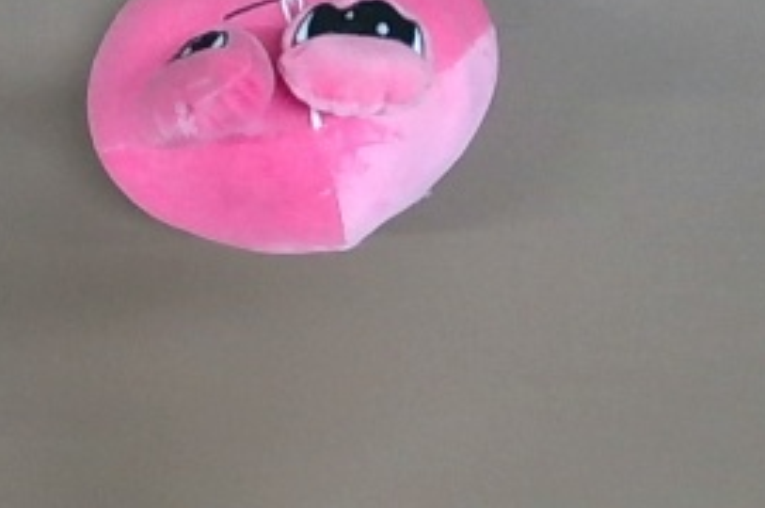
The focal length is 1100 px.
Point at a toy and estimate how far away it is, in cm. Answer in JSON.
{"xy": [303, 125], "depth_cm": 43.4}
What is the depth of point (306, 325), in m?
0.615
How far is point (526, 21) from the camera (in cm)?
56.8
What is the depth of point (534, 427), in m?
0.625
